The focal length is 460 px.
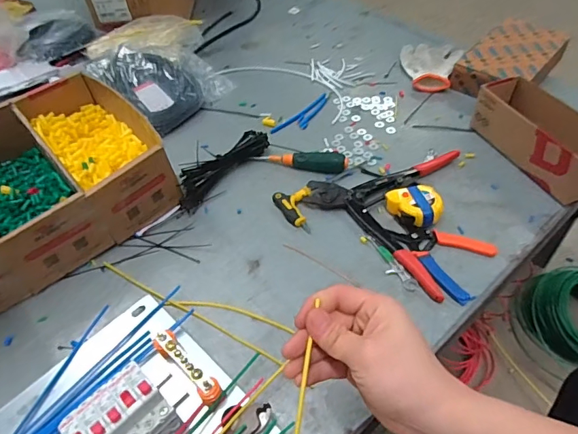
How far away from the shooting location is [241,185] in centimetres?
76.8

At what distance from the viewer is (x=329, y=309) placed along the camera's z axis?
1.240 feet

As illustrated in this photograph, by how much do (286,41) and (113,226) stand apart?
65.5 centimetres

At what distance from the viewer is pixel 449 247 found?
650 millimetres

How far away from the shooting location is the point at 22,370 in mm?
570

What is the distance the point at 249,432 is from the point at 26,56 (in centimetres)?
103.2

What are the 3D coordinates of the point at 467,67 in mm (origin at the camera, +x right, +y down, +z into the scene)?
(346, -290, 887)

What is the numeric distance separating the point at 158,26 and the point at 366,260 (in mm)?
787

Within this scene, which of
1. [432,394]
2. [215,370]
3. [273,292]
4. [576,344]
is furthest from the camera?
[576,344]

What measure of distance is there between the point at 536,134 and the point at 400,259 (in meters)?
0.302

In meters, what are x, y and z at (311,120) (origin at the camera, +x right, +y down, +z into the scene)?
(0.044, -0.188, 0.888)

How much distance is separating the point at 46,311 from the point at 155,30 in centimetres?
71.9

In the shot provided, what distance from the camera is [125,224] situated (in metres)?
0.680

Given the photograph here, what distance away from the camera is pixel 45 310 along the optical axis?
0.623 metres

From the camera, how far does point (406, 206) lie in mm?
677

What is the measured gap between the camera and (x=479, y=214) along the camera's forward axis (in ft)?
2.298

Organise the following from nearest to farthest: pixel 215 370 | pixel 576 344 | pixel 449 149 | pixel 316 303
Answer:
pixel 316 303 < pixel 215 370 < pixel 449 149 < pixel 576 344

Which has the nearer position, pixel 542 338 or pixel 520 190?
pixel 520 190

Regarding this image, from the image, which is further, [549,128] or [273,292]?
[549,128]

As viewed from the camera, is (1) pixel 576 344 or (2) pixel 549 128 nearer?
(2) pixel 549 128

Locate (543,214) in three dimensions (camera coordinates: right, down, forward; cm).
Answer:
(38.6, -0.4, 69.3)

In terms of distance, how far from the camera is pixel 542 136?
697 mm

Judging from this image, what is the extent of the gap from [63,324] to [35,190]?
0.777ft
